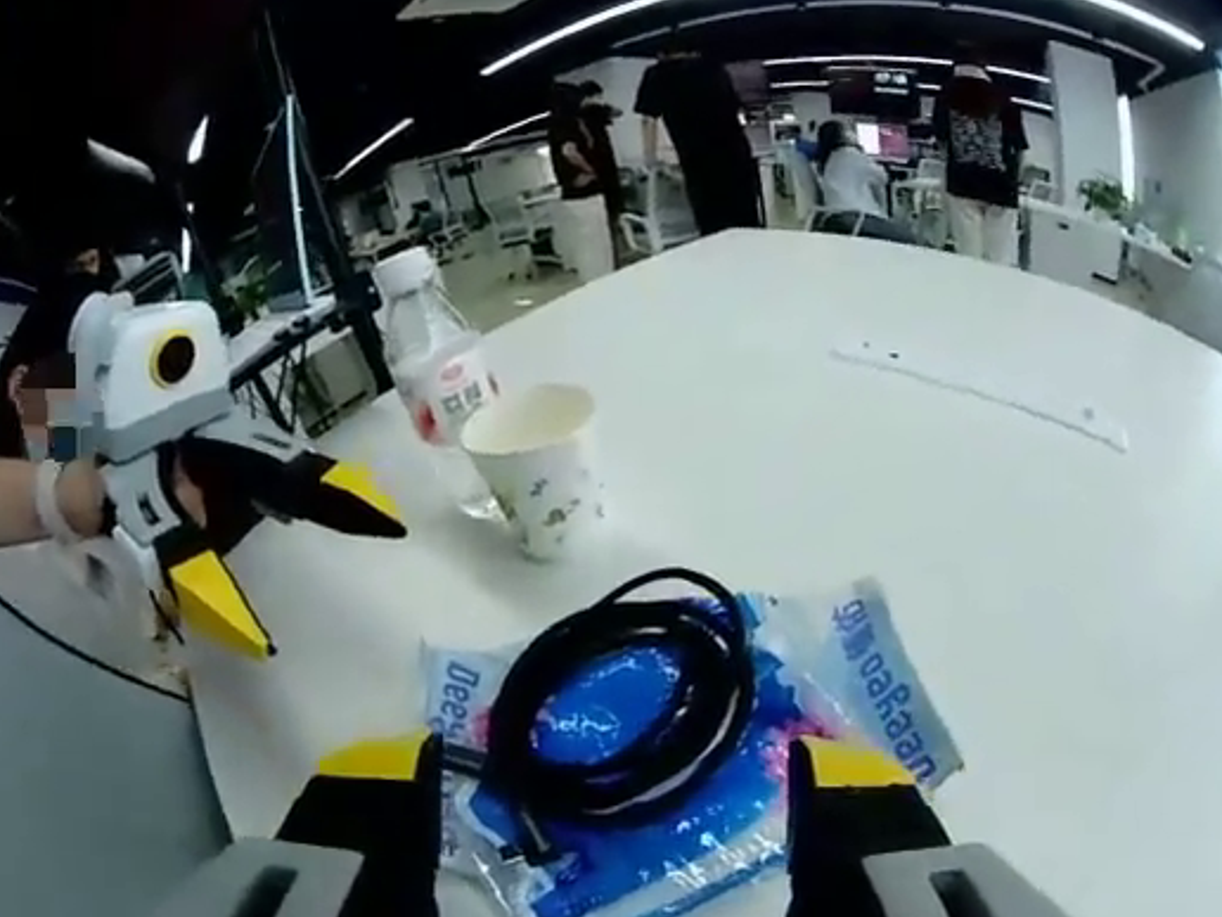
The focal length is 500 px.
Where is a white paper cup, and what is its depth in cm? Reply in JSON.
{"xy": [529, 465], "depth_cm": 23.3}
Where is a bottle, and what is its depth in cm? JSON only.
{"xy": [434, 358], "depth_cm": 25.8}
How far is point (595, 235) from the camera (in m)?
3.292
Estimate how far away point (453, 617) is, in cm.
26.9
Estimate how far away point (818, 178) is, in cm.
218.2
